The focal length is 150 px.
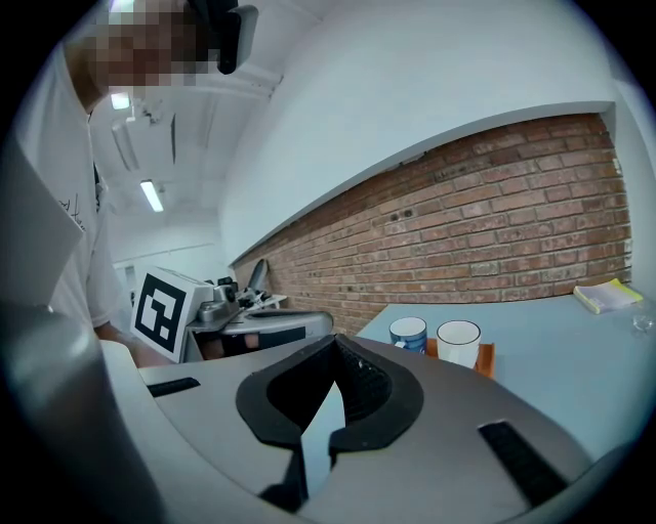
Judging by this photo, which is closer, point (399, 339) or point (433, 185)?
point (399, 339)

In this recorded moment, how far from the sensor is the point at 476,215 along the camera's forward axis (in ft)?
1.49

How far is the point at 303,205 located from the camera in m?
0.93

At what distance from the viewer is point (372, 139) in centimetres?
53.9

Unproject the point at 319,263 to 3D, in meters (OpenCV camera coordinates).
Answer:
(-0.108, 0.008, 1.153)

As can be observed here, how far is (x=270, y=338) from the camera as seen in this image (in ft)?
0.42

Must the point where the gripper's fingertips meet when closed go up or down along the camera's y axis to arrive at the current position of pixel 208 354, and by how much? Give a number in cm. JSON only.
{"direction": "down", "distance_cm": 2.7}

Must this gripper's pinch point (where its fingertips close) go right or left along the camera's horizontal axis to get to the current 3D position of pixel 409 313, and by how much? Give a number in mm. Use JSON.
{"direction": "right", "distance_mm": 343}

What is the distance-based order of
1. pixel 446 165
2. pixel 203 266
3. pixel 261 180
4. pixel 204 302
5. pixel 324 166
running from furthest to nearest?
pixel 203 266 → pixel 261 180 → pixel 324 166 → pixel 446 165 → pixel 204 302

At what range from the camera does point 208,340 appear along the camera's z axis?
10.5 centimetres

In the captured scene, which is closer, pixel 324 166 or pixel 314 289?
pixel 324 166

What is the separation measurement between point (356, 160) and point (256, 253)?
192.0 centimetres

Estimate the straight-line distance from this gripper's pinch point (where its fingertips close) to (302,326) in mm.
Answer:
45

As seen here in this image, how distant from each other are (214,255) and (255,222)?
2908mm

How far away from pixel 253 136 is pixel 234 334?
6.680 feet

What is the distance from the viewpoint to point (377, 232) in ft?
2.54

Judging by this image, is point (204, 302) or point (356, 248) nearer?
point (204, 302)

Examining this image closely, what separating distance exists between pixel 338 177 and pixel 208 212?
13.953ft

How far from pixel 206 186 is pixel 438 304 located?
4110 mm

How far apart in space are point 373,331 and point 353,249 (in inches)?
18.87

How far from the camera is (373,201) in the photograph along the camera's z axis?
74.9 centimetres

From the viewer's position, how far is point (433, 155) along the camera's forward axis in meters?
0.50

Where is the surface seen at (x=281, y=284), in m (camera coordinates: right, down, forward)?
(-0.590, 0.243, 1.692)

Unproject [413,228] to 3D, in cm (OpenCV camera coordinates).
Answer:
(35.7, -15.1, 64.5)

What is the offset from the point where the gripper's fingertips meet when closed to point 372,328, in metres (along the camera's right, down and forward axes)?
(0.168, 0.220, 0.503)

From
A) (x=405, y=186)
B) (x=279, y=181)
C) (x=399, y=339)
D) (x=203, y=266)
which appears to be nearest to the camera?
(x=399, y=339)

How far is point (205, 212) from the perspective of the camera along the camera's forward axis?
3.24 metres
